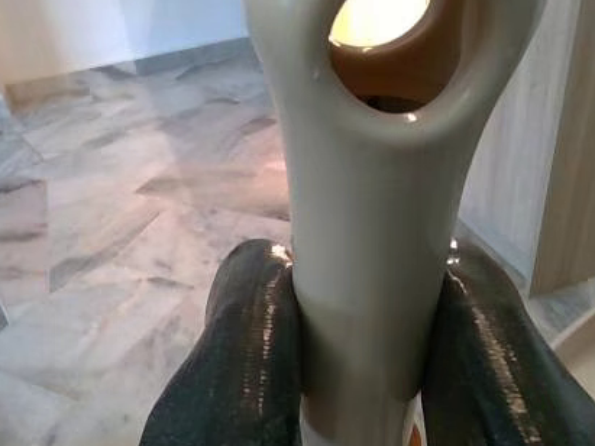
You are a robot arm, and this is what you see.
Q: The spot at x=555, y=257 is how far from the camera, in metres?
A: 1.132 m
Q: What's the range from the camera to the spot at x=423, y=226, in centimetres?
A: 6.7 cm
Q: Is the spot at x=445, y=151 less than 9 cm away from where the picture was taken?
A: Yes
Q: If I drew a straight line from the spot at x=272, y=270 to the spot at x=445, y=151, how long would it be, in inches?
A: 1.3 in
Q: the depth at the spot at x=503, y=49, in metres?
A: 0.060 m
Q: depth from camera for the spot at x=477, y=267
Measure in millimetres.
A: 81 mm
